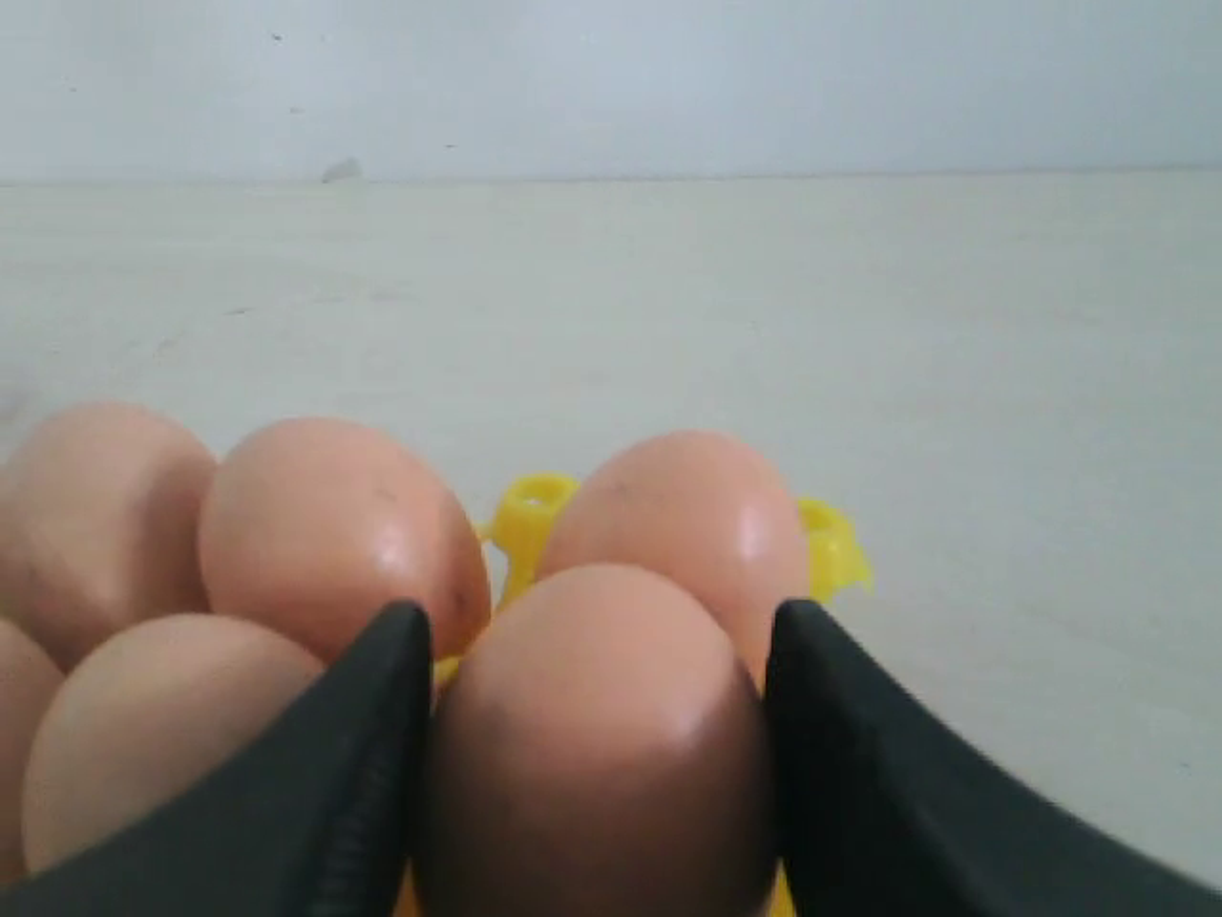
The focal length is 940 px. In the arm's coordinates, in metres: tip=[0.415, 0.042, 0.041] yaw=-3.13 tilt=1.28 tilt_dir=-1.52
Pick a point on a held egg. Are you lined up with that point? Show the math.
Held egg: at (596, 767)
Where the gripper would land if it went straight down: (603, 671)
Gap right in the image: about 0.001 m
Gap up in the image: about -0.023 m
Image right, in the arm's axes = (cos(yaw), sin(yaw)) = (cos(-3.13), sin(-3.13)) = (-1.000, -0.012)
Image up, in the arm's axes = (-sin(yaw), cos(yaw)) = (0.012, -1.000)
Move = gap right * image right + gap up * image up = 0.001 * (-1.000, -0.012) + (-0.023) * (0.012, -1.000) = (-0.001, 0.023) m
Goal = tip + move = (0.415, 0.042) + (-0.001, 0.023) = (0.414, 0.065) m
Length of the move = sqrt((-0.001)^2 + 0.023^2) = 0.023 m
Lined up (within 0.02 m)? 0.023 >= 0.02, so no
